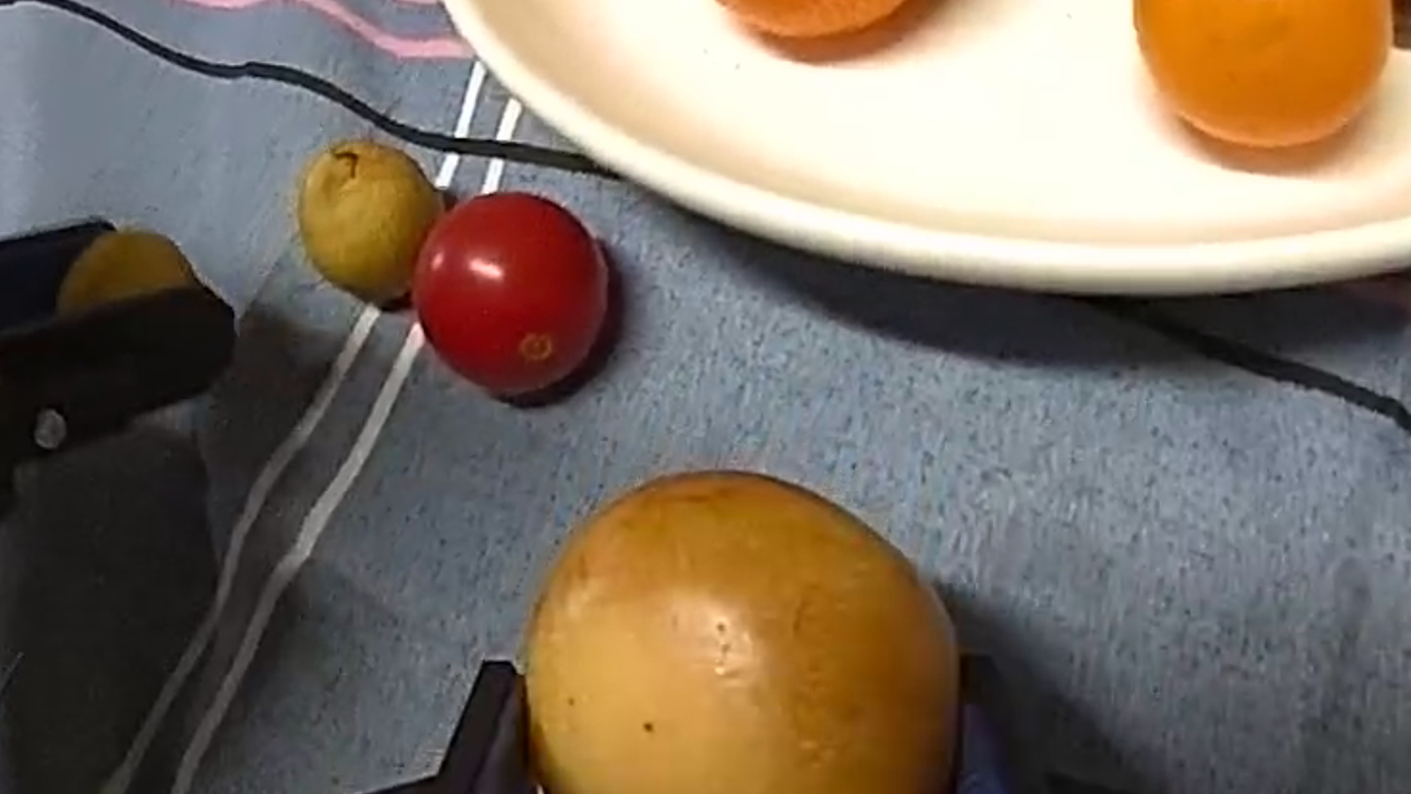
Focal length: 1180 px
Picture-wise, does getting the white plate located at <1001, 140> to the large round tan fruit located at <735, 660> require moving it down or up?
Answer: down
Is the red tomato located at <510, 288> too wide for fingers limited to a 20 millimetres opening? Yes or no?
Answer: yes
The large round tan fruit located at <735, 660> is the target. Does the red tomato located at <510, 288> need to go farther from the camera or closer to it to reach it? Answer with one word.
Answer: closer
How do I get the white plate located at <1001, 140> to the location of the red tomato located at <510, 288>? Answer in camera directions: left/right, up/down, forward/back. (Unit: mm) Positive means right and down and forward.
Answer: [-74, +23, -4]
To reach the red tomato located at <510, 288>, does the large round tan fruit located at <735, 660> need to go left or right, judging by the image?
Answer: left
